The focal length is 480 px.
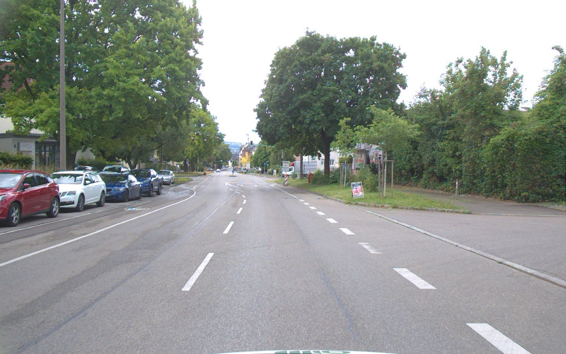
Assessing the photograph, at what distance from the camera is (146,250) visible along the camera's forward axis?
31.5ft

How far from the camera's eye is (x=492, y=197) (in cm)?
2352

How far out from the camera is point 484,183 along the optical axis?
2429 centimetres

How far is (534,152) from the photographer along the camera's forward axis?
20.1 m

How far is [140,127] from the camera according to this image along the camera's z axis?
1514 inches

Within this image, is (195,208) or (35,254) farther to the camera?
(195,208)

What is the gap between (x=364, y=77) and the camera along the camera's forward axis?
42.6 m

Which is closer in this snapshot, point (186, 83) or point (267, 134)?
point (186, 83)

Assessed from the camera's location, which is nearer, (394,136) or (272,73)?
(394,136)

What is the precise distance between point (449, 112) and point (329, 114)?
19.3 meters

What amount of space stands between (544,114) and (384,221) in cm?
1002

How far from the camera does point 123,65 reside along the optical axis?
29.0 metres

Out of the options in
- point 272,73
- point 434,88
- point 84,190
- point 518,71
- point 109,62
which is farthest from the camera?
point 272,73

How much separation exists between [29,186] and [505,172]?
19309 millimetres

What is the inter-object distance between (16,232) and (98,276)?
621 centimetres

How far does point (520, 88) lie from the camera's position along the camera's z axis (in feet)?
81.1

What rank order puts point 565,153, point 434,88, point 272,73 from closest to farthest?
1. point 565,153
2. point 434,88
3. point 272,73

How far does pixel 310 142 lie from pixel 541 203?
121 feet

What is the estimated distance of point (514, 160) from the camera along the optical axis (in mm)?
20711

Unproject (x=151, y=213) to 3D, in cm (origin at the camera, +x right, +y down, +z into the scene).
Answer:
(-504, 140, 1766)

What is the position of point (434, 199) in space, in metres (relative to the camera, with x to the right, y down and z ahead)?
(7.01, 1.14, 22.66)

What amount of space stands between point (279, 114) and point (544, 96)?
954 inches

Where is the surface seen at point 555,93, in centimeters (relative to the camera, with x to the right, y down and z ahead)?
(1177, -336, 2090)
